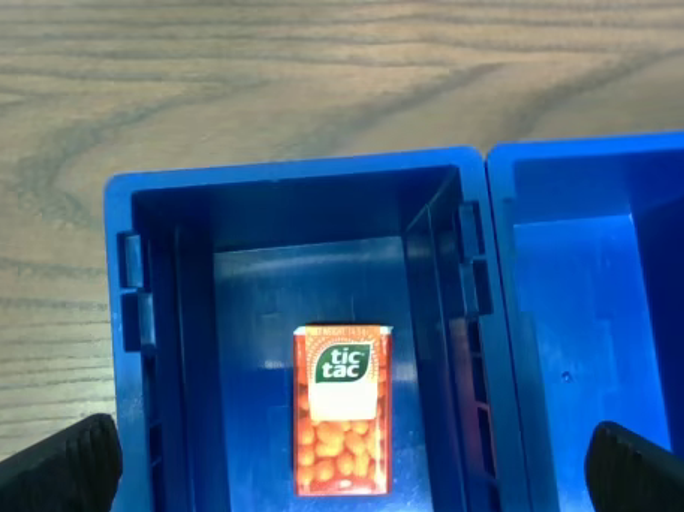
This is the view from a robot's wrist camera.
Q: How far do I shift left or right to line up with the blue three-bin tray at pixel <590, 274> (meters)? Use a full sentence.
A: Lining my fingers up with the blue three-bin tray at pixel <590, 274> takes a sideways move of 0.099 m right.
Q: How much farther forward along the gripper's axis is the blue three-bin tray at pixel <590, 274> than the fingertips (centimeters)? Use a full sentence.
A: The gripper's remaining advance to be level with the blue three-bin tray at pixel <590, 274> is 12.1 cm.
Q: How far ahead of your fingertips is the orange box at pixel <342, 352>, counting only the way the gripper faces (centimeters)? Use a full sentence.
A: The approach-axis offset between the TCP and the orange box at pixel <342, 352> is 5.9 cm.
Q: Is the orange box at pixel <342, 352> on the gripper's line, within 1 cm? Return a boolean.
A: False
